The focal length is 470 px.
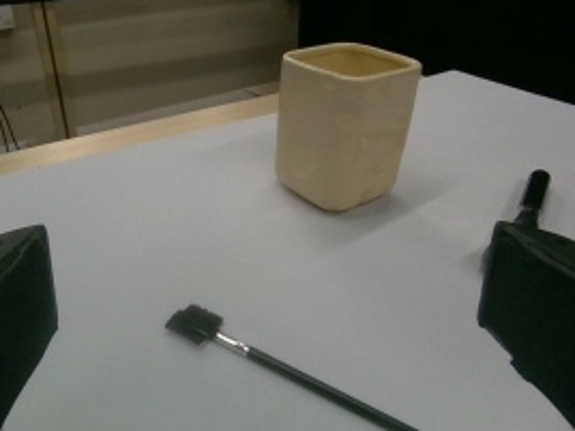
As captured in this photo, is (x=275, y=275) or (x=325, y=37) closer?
(x=275, y=275)

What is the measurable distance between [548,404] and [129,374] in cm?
20.5

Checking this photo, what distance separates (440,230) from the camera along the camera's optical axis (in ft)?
1.19

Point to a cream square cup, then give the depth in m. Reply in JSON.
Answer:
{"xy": [346, 121], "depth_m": 0.320}

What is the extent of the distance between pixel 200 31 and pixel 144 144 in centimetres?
133.3

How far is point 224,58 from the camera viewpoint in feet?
5.73

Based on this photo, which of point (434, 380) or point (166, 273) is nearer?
point (434, 380)

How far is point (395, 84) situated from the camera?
12.80 inches

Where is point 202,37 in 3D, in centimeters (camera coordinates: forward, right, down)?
(164.1, -30.7, -64.3)

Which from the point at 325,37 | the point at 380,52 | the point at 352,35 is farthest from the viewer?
the point at 325,37

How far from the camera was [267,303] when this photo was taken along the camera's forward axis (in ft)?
0.92

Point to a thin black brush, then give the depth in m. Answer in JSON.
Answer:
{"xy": [314, 380], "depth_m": 0.234}

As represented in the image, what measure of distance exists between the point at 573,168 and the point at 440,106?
167mm

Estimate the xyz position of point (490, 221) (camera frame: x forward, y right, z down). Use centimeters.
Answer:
(37.8, 15.2, 0.5)

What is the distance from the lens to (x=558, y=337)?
8.2 centimetres

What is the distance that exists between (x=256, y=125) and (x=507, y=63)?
0.70 metres

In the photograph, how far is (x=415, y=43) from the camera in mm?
1134

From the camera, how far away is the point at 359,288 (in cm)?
30.0

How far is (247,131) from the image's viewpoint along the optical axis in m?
0.48
